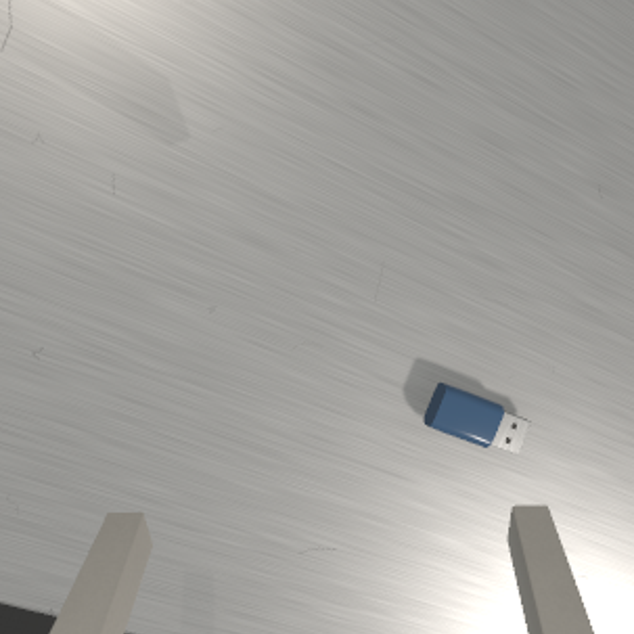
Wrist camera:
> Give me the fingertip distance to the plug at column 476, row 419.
My estimate: 9 cm.
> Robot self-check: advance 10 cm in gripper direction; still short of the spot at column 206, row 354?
Nope
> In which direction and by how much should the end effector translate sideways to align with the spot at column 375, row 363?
1 cm right, more or less.
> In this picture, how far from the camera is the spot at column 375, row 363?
About 22 cm.
